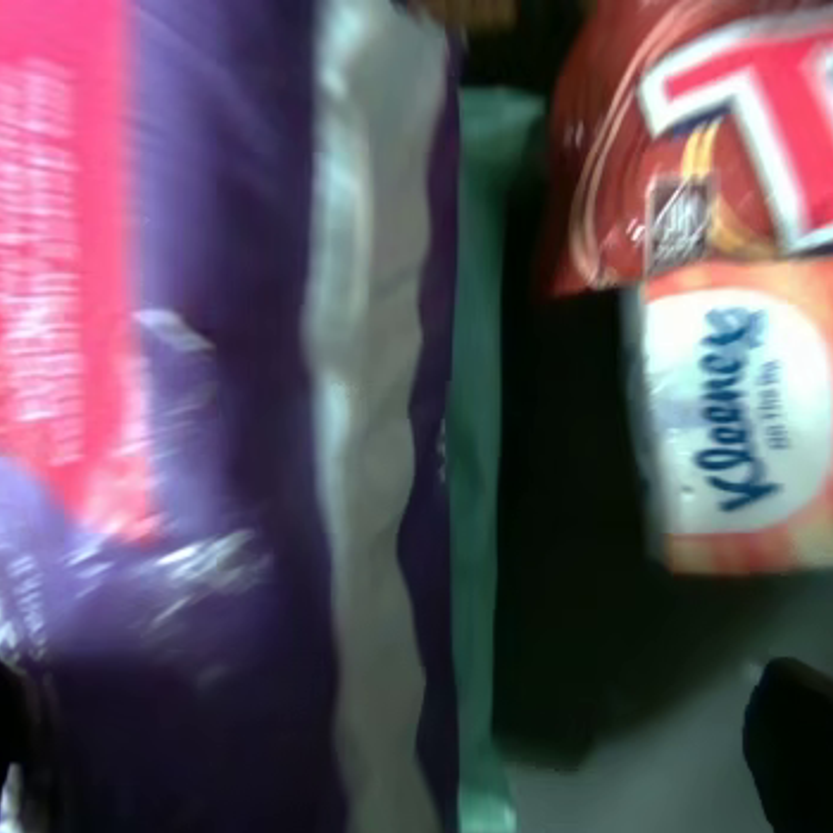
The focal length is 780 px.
Vertical gripper aim correction toward the bag at (53,384) (wrist cam)	Up.
left/right shift for the bag at (53,384)	3cm left.
